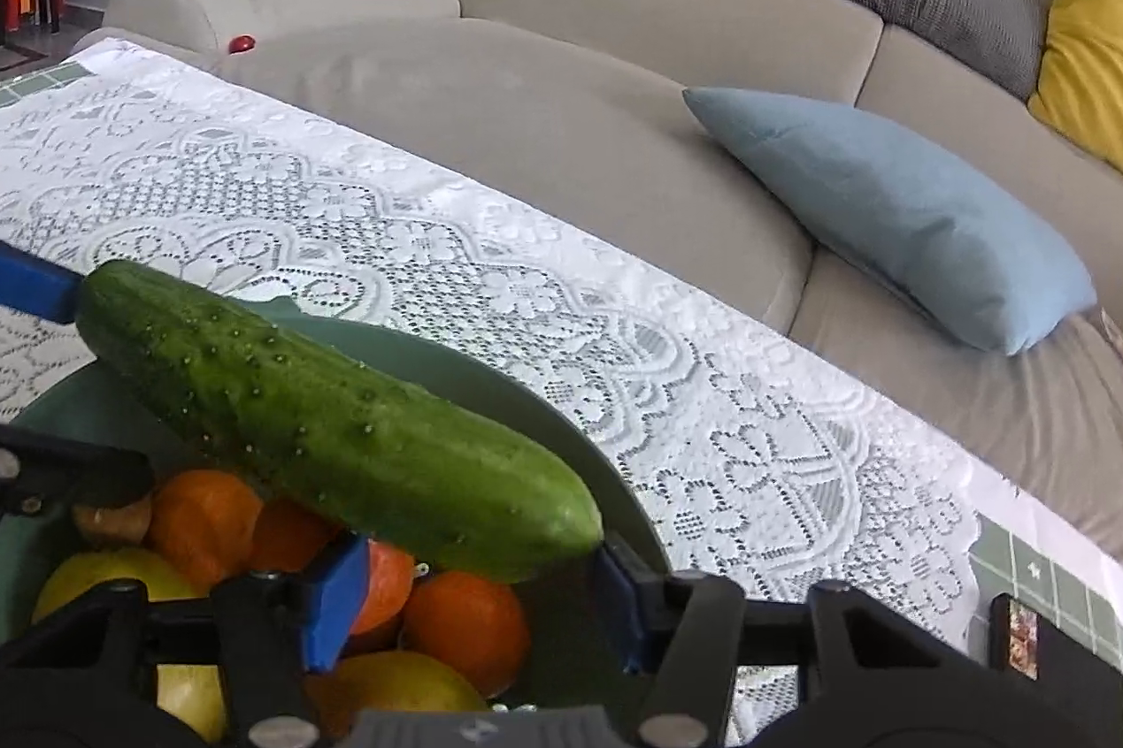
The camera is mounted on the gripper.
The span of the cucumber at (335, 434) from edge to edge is 30mm.
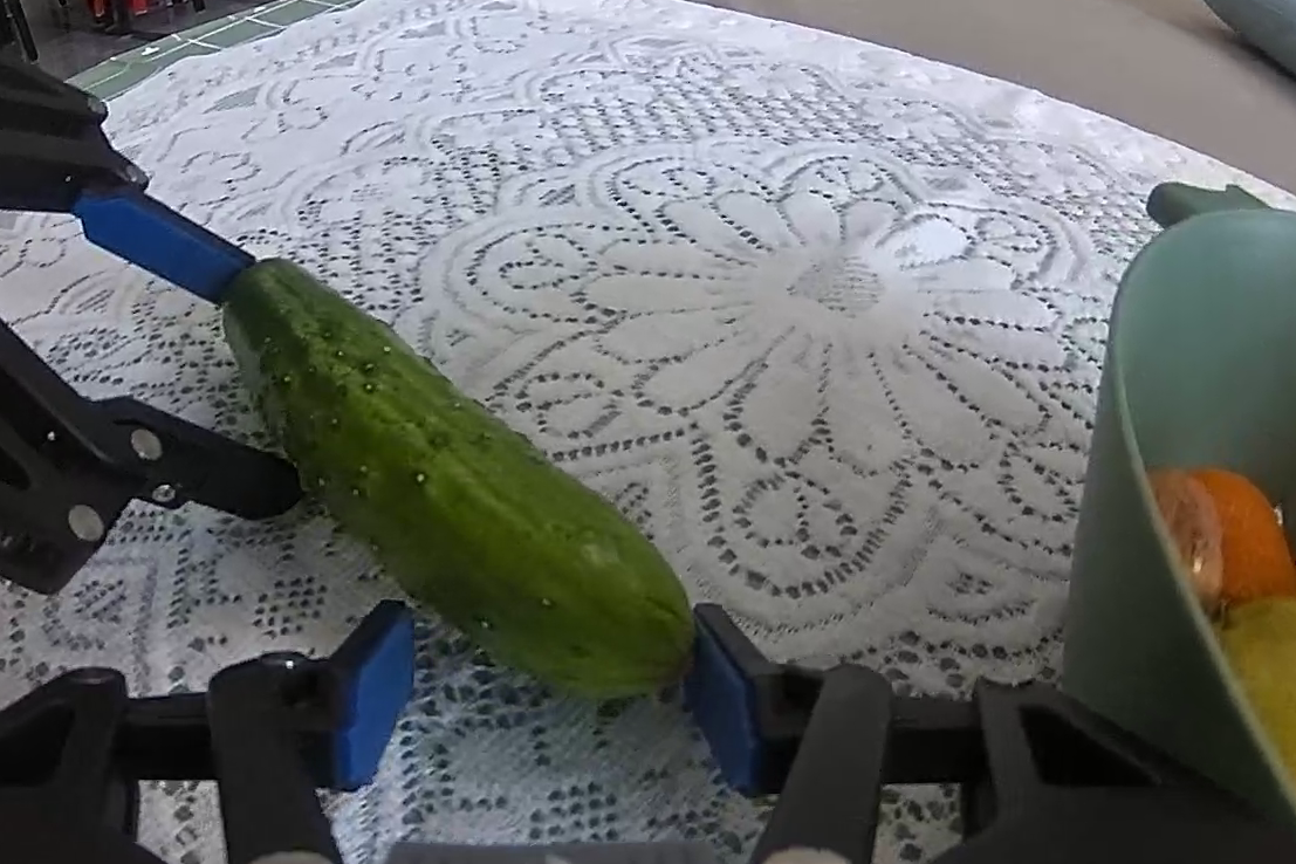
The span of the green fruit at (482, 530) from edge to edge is 32mm.
